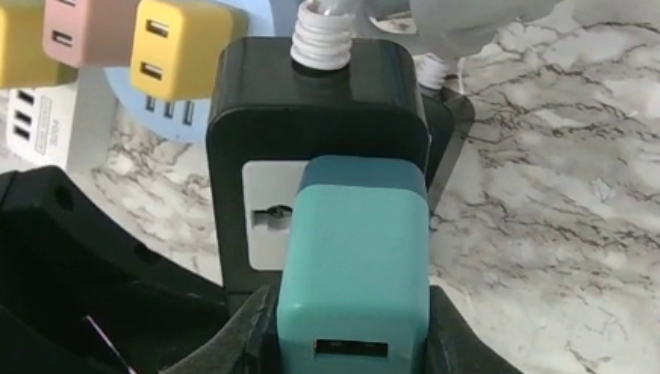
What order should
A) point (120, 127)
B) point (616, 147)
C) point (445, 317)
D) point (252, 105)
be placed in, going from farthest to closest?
point (120, 127) → point (616, 147) → point (252, 105) → point (445, 317)

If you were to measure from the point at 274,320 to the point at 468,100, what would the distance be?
0.661ft

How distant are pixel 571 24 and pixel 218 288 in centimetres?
18.1

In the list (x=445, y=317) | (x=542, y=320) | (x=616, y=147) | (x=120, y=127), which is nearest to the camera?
(x=445, y=317)

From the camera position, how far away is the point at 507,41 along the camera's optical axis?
287 millimetres

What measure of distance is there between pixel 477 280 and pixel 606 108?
102 mm

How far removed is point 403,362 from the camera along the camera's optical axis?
0.11m

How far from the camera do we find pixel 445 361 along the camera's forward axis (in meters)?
0.10

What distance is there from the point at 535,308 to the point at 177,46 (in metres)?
0.20

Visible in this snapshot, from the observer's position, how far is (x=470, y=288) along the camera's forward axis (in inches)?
12.63

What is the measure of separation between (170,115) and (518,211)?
0.596 feet

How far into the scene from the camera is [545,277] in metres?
0.30

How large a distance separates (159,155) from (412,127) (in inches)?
10.85

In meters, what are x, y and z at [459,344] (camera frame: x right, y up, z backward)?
(0.020, -0.025, -0.101)

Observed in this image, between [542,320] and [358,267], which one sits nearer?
[358,267]

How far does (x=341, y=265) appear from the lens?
119mm

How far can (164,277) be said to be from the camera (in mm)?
216

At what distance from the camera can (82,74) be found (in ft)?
1.20

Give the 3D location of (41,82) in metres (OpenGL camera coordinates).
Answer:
(-0.146, 0.053, -0.347)

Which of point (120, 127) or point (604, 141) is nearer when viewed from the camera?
point (604, 141)

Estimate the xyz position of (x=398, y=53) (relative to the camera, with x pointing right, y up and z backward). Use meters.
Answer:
(0.017, 0.031, -0.156)

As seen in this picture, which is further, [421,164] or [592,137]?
[592,137]

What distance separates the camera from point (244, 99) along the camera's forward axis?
13.8 centimetres
